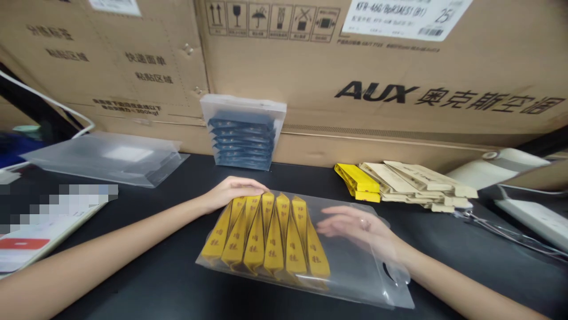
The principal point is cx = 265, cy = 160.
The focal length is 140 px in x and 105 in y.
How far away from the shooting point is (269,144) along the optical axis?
0.981 ft

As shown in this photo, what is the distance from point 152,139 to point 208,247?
0.359 m

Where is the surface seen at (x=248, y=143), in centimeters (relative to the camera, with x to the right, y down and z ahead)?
(-3.7, -4.9, 30.6)

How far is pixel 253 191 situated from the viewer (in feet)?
0.799

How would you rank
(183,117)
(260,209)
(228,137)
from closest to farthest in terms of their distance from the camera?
(260,209)
(228,137)
(183,117)

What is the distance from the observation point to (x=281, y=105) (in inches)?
9.51

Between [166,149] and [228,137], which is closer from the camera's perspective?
[228,137]

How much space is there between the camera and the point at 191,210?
0.216m

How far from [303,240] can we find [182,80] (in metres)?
0.407

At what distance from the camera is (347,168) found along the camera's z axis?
1.266ft

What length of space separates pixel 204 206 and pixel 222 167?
190 millimetres

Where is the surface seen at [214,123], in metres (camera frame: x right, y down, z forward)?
(-0.098, -0.095, 0.268)

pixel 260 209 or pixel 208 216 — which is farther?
pixel 208 216

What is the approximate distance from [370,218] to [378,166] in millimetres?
217

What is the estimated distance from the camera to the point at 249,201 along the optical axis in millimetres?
241

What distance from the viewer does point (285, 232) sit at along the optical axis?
0.658 ft

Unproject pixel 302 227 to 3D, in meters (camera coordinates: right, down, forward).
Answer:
(0.054, 0.130, 0.207)

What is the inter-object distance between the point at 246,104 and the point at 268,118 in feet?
0.156

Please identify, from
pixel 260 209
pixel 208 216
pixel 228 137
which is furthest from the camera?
pixel 228 137

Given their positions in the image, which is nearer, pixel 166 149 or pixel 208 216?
pixel 208 216

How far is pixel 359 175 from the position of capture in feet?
1.175

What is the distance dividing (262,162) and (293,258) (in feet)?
0.803

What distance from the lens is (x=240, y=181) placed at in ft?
0.864
